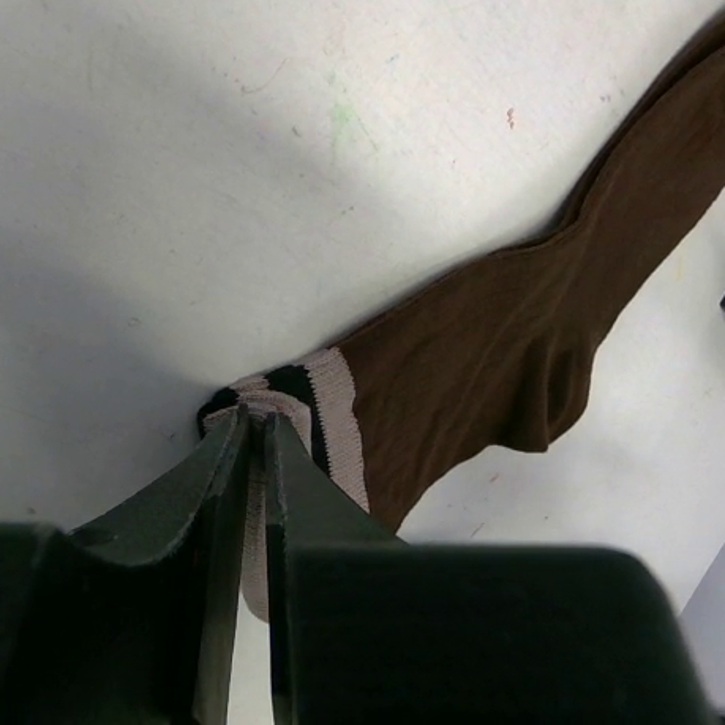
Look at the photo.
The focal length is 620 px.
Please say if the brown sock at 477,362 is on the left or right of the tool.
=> right
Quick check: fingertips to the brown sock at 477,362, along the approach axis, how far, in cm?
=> 4.7 centimetres
